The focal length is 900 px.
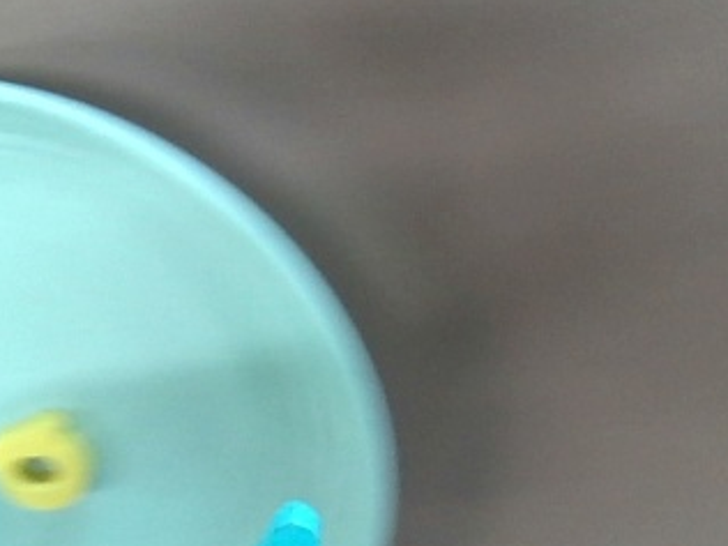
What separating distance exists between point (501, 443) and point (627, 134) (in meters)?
0.085

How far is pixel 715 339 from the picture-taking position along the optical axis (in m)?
0.222

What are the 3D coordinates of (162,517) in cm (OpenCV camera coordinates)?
(-5.6, 6.7, 24.1)

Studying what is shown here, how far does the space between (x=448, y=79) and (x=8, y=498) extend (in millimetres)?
163

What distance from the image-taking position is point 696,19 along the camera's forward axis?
0.194 meters

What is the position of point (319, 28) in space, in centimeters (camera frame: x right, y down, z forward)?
(-1.0, -5.3, 19.6)

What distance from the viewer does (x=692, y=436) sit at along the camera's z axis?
0.761 feet

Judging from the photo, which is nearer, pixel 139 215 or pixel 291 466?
pixel 139 215

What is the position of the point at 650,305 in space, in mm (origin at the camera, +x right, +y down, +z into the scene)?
(69, 8, 219)

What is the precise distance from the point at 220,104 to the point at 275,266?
0.041 metres

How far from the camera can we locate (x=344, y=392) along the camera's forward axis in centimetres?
20.0

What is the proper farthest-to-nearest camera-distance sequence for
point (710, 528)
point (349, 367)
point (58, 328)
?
point (710, 528), point (58, 328), point (349, 367)

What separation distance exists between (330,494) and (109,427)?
62 millimetres

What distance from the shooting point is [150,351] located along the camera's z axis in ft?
0.728

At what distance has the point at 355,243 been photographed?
21.5 cm

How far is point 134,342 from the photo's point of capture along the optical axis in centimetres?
22.1

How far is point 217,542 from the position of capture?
242mm

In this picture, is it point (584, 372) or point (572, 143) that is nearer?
point (572, 143)

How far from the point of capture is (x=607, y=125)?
203mm

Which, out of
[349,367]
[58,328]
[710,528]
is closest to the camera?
[349,367]

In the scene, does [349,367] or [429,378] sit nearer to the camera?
[349,367]

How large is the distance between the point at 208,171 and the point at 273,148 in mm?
16

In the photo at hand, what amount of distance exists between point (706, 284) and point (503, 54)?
0.074m
